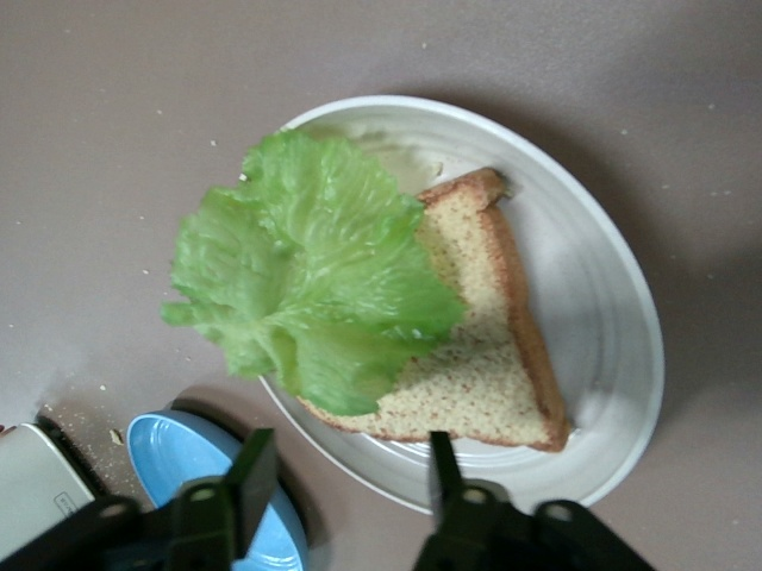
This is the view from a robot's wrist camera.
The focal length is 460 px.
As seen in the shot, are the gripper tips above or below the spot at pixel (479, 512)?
above
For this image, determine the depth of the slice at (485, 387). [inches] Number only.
7.4
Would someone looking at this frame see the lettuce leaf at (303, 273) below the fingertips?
no
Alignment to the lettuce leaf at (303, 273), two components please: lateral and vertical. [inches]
left 0.8, up 2.5
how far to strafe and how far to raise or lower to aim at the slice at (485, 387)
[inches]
right 2.1, up 0.6
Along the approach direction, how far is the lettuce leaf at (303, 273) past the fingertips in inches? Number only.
0.6
